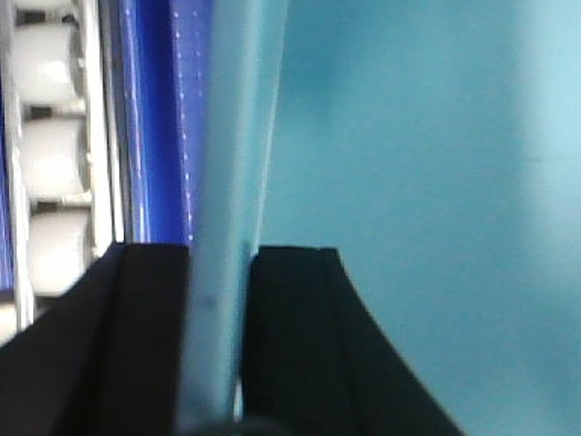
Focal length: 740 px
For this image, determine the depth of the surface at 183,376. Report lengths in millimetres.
About 88 millimetres
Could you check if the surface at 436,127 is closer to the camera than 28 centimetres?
Yes
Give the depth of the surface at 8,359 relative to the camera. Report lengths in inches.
About 3.3 inches
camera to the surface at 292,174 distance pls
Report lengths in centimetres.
About 21.4 centimetres
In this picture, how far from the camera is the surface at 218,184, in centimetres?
About 9.4 centimetres
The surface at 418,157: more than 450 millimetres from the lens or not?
No
